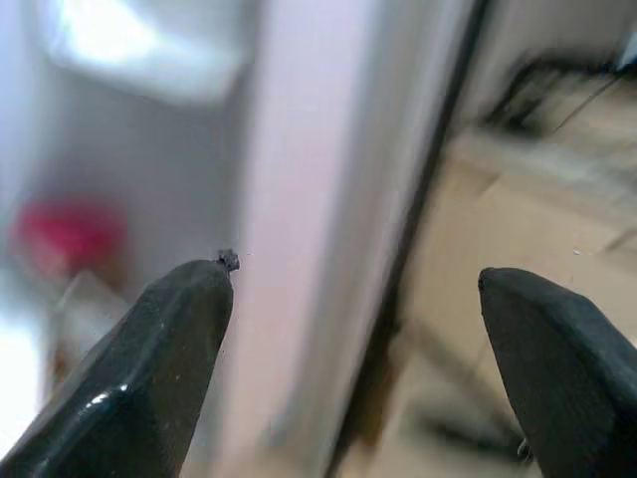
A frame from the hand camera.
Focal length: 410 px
Relative to the camera, the spot at <193, 380> sits at a depth of 0.074 m.
The spot at <178, 269> sits 0.089 m from the camera.
distance from the spot at <172, 379> to the spot at <566, 224> is roughly 1.049 m
Of the spot at <551, 327> and the spot at <566, 224>, the one with the larger depth is the spot at <566, 224>.
